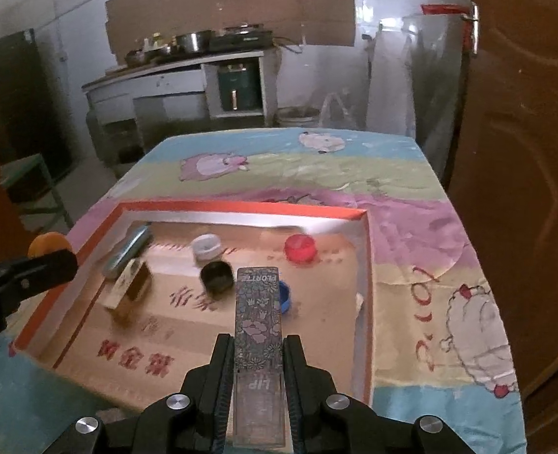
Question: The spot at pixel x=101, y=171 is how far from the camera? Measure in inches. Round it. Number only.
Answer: 85

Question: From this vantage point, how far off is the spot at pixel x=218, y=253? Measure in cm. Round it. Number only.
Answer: 30

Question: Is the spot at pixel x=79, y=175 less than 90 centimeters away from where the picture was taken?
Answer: No

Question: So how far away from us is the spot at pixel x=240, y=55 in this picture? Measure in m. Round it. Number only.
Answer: 1.40

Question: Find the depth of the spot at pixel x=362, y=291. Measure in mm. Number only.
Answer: 246

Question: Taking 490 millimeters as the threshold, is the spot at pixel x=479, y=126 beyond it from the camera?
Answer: Yes

